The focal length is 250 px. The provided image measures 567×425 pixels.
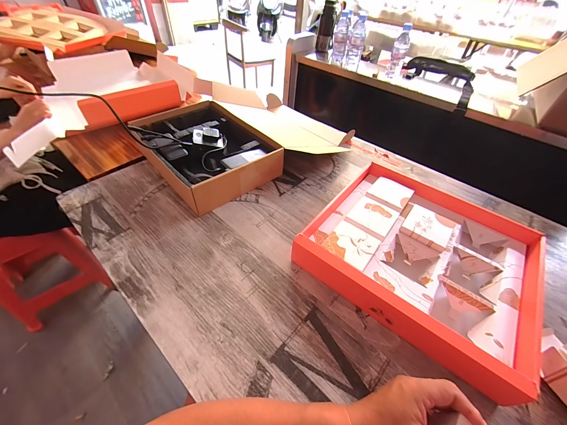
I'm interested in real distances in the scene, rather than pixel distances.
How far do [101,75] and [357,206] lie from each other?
1244 millimetres

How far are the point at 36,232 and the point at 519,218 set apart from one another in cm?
148.1

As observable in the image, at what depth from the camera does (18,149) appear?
2.133 ft

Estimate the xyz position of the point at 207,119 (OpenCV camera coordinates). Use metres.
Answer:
(-0.234, -0.287, 0.759)

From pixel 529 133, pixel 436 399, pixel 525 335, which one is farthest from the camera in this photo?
pixel 529 133

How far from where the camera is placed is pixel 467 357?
1.083ft

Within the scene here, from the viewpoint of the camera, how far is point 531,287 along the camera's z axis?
416mm

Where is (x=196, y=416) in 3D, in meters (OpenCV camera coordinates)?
(-0.095, 0.223, 0.270)

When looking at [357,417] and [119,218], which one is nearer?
[357,417]

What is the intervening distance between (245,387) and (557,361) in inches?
17.51

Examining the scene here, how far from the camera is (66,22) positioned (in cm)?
122.0

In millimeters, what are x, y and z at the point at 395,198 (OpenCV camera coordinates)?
(250, -31, 554)

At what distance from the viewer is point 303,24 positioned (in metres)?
2.222

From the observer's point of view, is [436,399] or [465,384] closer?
[436,399]

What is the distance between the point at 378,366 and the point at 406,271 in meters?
0.191

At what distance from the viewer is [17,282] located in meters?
1.197

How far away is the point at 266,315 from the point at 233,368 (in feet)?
0.296

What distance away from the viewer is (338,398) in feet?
1.135

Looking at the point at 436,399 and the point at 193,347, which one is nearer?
the point at 436,399

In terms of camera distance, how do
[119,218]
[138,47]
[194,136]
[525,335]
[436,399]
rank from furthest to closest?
[138,47], [194,136], [119,218], [525,335], [436,399]

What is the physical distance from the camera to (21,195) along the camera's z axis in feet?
2.685

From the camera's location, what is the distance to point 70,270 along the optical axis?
129.2 centimetres

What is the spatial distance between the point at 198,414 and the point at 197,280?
0.217m
